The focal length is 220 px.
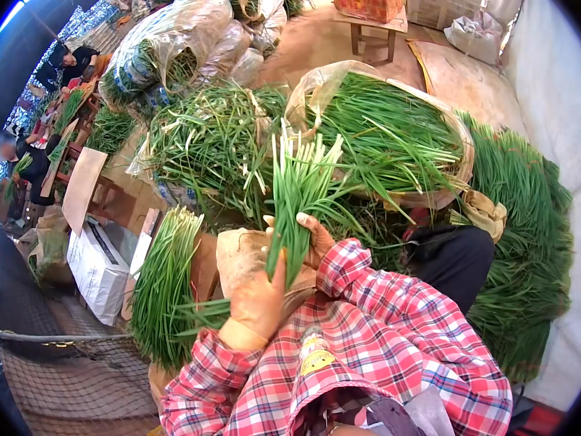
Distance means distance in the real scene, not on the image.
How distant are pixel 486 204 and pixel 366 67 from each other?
1.939 feet

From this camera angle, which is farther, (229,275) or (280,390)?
(229,275)

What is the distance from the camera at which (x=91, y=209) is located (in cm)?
103.1

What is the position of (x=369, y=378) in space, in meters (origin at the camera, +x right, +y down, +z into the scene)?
(0.083, 0.166, 0.177)

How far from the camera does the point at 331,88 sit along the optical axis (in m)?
0.585

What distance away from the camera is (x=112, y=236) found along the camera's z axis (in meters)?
1.124

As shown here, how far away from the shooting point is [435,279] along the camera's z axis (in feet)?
1.194

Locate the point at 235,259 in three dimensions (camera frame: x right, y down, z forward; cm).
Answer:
(-11.3, 8.5, 44.2)

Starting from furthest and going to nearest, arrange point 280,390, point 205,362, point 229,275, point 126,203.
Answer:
point 126,203, point 229,275, point 205,362, point 280,390

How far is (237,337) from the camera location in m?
0.278

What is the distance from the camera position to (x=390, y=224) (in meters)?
0.714

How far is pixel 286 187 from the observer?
15.06 inches

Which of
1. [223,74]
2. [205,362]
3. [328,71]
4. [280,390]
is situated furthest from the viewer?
[223,74]

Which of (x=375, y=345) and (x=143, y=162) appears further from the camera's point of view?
(x=143, y=162)

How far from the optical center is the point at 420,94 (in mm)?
550

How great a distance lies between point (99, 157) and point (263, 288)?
1186mm

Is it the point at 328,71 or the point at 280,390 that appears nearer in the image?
the point at 280,390

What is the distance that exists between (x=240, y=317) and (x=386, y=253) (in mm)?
531

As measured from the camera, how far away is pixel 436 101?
528 millimetres

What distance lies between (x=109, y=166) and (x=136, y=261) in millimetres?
1211

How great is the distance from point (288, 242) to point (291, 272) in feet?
0.154

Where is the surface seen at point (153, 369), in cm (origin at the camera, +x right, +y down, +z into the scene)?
(-47.4, 52.8, 53.0)

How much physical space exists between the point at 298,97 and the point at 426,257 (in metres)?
0.580
